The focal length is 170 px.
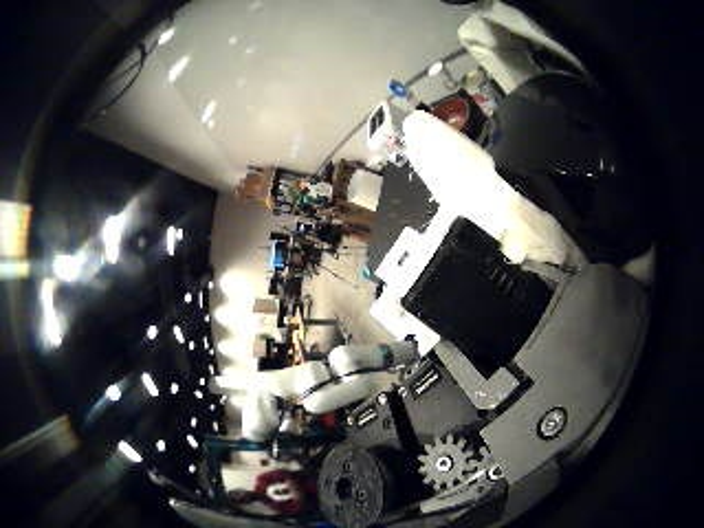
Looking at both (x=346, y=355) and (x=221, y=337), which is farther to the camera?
(x=221, y=337)

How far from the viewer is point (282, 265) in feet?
16.791

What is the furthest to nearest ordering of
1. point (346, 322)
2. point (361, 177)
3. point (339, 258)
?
point (339, 258) → point (346, 322) → point (361, 177)

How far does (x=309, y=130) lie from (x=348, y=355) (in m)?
1.475

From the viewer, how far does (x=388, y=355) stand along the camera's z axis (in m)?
0.499

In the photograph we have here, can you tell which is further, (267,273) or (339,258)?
(267,273)

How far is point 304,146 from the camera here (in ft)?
4.386

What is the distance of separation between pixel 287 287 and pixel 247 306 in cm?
184.3

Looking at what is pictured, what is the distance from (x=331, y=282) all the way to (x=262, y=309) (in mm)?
3507

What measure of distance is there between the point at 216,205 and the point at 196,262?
2.264m

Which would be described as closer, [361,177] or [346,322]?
[361,177]

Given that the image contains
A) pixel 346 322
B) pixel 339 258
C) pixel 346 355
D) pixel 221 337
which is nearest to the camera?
pixel 346 355

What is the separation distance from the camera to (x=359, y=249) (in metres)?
2.684

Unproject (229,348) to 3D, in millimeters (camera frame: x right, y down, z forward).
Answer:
(-4603, 3444, 5081)

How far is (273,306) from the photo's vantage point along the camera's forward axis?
5.587 meters

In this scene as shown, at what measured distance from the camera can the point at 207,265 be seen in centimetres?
490.6

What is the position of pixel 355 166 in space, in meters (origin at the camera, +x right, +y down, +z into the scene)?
(0.062, -0.849, 1.376)

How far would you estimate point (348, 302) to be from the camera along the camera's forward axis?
2.717m

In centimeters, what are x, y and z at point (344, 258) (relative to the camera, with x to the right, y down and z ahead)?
(-7.9, -3.2, 313.7)

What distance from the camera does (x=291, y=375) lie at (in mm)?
390

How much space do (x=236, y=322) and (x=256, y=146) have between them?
616.2 cm

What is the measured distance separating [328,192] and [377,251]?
2.863 ft

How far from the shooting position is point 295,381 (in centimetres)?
37.3
